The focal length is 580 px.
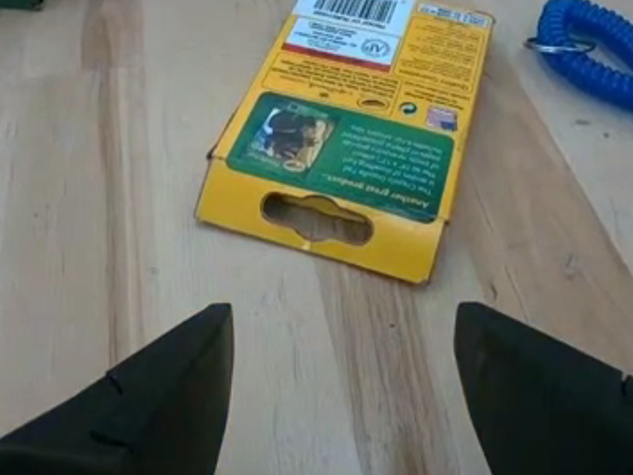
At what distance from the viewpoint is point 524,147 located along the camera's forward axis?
18.8cm

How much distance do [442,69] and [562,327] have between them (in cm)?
9.2

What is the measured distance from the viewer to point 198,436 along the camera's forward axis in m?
0.08

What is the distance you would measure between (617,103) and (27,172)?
0.19m

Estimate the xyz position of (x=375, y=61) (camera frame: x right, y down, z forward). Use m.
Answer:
(0.020, -0.059, 0.194)

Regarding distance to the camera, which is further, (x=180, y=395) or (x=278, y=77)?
(x=278, y=77)

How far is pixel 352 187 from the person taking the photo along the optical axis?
0.17m

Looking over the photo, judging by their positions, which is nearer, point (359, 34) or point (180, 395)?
point (180, 395)

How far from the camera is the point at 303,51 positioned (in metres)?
0.20

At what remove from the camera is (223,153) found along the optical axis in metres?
0.17

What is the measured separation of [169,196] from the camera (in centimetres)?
17.1

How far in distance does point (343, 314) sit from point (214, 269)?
3.7 centimetres

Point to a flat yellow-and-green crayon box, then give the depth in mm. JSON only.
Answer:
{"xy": [348, 137], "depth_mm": 174}

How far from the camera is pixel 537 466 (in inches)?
3.18

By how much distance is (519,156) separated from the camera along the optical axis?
0.611 ft

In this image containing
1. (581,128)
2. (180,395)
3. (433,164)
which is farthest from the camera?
(581,128)

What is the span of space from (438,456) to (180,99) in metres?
0.14

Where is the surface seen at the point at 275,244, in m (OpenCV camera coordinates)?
(-0.012, 0.002, 0.163)
